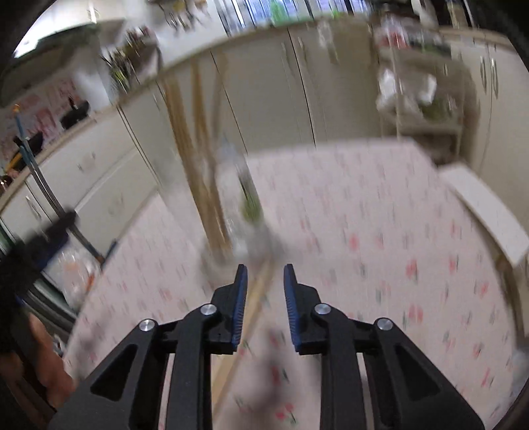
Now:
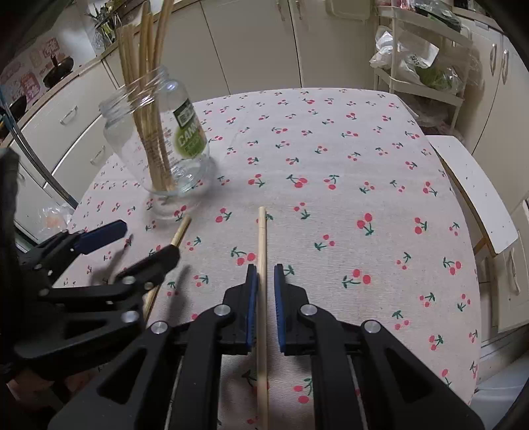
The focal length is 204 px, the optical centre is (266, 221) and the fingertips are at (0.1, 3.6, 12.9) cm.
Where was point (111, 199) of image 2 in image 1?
[152, 255]
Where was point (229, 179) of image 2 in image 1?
[285, 243]
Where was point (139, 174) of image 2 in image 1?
[189, 233]
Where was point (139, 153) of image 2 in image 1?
[190, 214]
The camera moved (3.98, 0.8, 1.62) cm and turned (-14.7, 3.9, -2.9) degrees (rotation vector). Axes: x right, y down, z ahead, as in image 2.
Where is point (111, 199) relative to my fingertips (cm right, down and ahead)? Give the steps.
In image 1: (152, 255)
Lens distortion: too large to triangulate
Depth ≈ 21.5 cm
Right of the camera ≈ -20.7 cm
Down from the camera ≈ -3.0 cm
Offset = (right, down, depth) − fingertips = (-20.7, -3.0, 21.5) − (0.1, 3.6, 12.9) = (-20.8, -6.6, 8.6) cm
If I closed now, would that point be between the fingertips? no
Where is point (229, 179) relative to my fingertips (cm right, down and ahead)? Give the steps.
In image 1: (285, 243)
Lens distortion: small
With the camera's turn undone = (285, 243) rotated by (14.7, -3.9, 2.9) degrees = (271, 191)
Disparity in x = 271 − 229 = 42 px
Pixels from centre = 271 − 266 = 5 px
Depth = (focal length × move right − pixels from centre × move ahead) / disparity = (204 × 3.98 − 5 × 1.62) / 42 = (811.92 − 8.1) / 42 = 803.82 / 42 = 19.1 cm
Right of the camera ≈ -3.5 cm
Down from the camera ≈ -4.1 cm
Offset = (right, down, depth) − fingertips = (-3.5, -4.1, 19.1) − (0.1, 3.6, 12.9) = (-3.6, -7.7, 6.2) cm
If I closed now, would that point be between the fingertips? no
